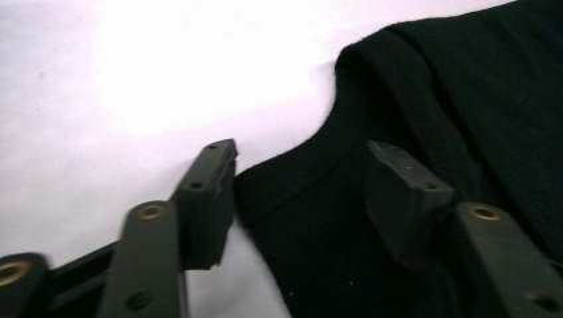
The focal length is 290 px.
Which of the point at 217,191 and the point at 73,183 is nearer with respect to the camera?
the point at 217,191

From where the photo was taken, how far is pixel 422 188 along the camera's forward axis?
0.073 m

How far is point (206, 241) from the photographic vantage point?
0.242ft

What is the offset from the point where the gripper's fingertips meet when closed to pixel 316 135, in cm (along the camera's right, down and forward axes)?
(0.5, -1.2, 1.3)

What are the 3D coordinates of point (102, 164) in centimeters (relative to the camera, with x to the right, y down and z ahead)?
(-6.7, 0.2, 10.7)

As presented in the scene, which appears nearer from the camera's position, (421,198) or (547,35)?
(421,198)

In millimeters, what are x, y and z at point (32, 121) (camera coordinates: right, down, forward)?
(-96, -15, 110)

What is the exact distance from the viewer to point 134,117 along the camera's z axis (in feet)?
0.389

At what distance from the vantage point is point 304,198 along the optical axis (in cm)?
9.9

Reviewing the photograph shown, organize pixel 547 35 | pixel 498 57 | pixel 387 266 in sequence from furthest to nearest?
1. pixel 547 35
2. pixel 498 57
3. pixel 387 266

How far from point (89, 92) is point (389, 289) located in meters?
0.138

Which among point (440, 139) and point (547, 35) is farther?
point (547, 35)

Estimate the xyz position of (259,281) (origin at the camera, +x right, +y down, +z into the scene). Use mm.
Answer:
(-7, 41, 97)

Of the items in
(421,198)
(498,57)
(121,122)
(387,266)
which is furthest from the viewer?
(498,57)

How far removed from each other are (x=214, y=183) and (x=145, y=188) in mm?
43

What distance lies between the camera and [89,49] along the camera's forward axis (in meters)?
0.132

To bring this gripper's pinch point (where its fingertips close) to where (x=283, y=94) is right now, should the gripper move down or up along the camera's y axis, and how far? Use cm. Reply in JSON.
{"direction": "up", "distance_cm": 3.3}

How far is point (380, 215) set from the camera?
9.0 cm

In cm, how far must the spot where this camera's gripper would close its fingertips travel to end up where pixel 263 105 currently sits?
3.8

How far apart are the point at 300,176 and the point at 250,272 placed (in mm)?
37

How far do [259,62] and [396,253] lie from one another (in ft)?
0.354

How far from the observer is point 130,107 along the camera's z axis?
4.74 inches

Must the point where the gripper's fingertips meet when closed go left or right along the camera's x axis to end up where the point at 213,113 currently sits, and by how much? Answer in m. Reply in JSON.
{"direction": "left", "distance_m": 0.040}

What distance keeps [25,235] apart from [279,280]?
82 millimetres

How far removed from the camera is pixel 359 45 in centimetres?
13.0

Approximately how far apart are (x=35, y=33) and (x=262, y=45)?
10.5cm

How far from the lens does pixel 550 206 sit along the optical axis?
0.110 meters
